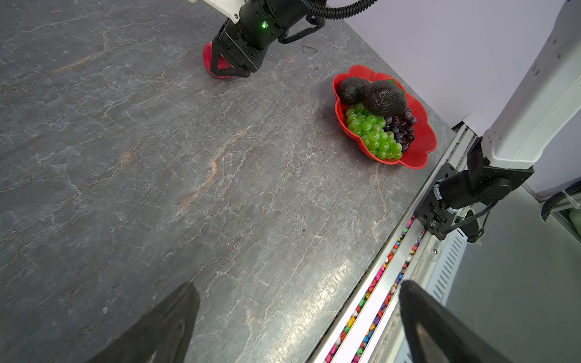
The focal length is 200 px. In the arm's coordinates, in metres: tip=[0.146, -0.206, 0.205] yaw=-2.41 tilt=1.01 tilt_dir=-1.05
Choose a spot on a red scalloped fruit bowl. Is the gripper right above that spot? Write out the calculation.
Red scalloped fruit bowl: at (414, 159)
Going straight down, the gripper lands at: (242, 300)
Gap right in the image ≈ 0.315 m
Gap up in the image ≈ 0.234 m
Image right, in the arm's axes = (cos(yaw), sin(yaw)) = (cos(-2.41), sin(-2.41)) = (-0.744, -0.668)
Image up, in the arm's axes = (-sin(yaw), cos(yaw)) = (0.668, -0.744)
Move = gap right · image right + gap up · image up = 0.315 · (-0.744, -0.668) + 0.234 · (0.668, -0.744) = (-0.078, -0.385) m
Target = tip + move = (0.146, -0.206) + (-0.078, -0.385) = (0.068, -0.591) m
Length of the move = √((-0.078)² + (-0.385)²) = 0.393 m
Lined up (within 0.02 m)? 0.393 ≥ 0.02, so no
